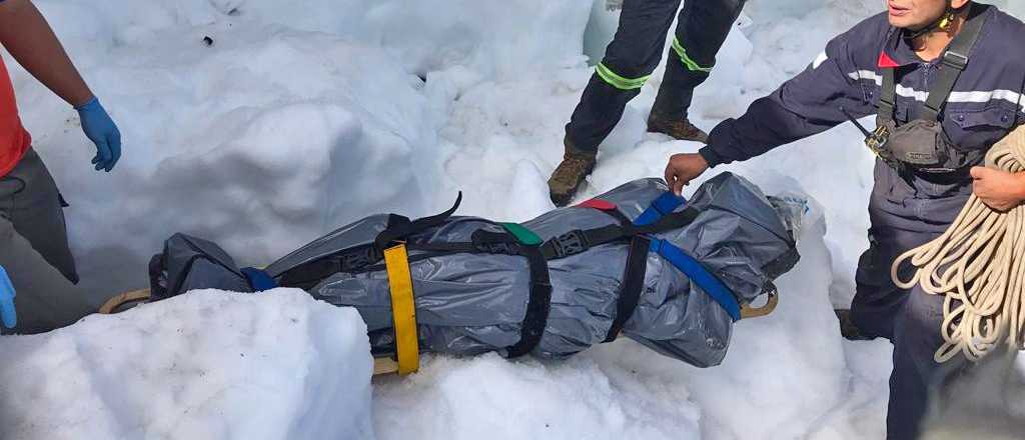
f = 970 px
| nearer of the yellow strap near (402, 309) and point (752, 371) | The yellow strap near (402, 309) |
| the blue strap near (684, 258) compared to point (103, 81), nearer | The blue strap near (684, 258) |
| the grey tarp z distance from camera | 2.39 metres |
